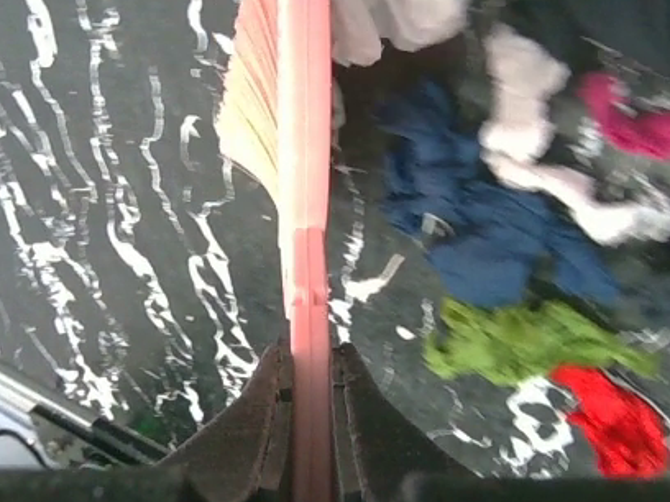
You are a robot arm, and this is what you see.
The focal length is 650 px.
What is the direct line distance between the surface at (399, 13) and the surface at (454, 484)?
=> ~18.3 centimetres
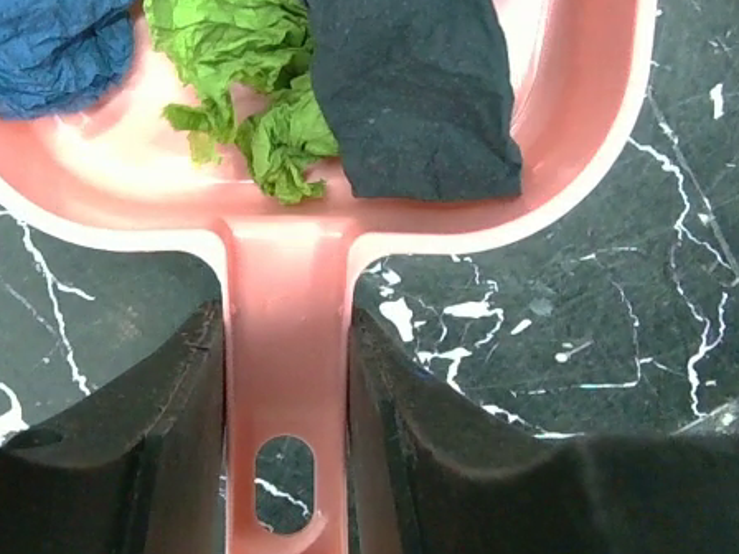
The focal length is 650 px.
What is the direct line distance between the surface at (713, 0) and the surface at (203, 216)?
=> ~13.3 centimetres
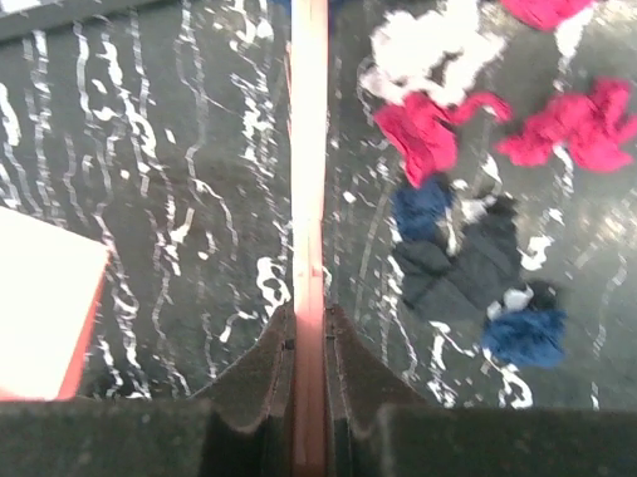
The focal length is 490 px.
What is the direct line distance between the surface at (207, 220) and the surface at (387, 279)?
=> ~14.5 centimetres
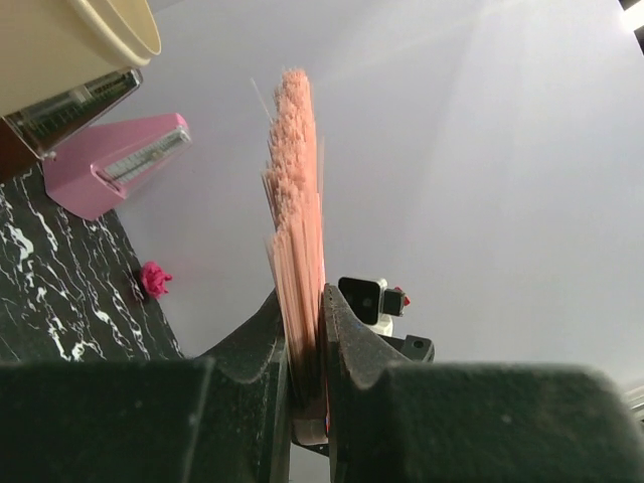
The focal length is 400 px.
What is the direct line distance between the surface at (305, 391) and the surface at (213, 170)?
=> ~67.2 centimetres
